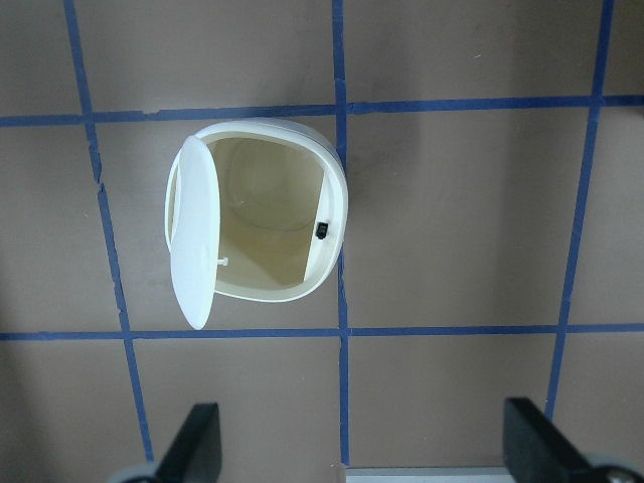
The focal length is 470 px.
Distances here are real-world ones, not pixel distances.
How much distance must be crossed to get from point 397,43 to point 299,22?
8.9 centimetres

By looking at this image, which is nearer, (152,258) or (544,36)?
(544,36)

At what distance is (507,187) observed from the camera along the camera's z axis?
1.480 ft

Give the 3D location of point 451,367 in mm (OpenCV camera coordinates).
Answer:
(138, 145, 521)

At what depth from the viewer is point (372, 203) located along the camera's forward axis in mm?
461

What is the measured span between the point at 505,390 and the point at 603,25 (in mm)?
382

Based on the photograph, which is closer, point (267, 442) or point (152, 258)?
point (152, 258)

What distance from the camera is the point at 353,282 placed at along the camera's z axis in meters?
0.490

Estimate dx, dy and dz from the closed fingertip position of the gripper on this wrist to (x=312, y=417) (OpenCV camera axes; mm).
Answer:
(-29, 151, 389)

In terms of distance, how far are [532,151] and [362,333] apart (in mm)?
253

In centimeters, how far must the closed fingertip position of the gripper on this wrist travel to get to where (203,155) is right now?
16.3

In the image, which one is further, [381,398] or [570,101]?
[381,398]

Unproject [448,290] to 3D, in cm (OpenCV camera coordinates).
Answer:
(12.7, 5.5, 49.0)

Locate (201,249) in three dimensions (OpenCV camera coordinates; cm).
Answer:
(-7.0, 0.6, 25.7)

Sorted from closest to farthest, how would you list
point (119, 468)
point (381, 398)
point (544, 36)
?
point (544, 36) < point (381, 398) < point (119, 468)

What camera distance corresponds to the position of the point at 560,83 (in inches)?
16.46

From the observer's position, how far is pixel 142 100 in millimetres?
436

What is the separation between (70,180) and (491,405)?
0.516m

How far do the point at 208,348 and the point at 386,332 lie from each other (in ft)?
0.657

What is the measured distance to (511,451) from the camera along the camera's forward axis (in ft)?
0.457

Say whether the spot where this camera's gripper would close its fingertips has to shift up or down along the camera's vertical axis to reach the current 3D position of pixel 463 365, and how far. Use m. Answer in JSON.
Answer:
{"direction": "down", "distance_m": 0.082}

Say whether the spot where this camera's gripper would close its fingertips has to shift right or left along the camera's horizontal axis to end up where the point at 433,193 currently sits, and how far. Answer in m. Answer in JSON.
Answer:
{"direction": "right", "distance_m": 0.092}

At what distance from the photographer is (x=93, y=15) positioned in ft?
1.352

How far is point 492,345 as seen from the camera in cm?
51.0

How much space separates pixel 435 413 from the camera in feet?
1.775

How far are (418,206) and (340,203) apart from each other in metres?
0.161

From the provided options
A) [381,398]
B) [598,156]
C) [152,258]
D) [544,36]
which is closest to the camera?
[544,36]
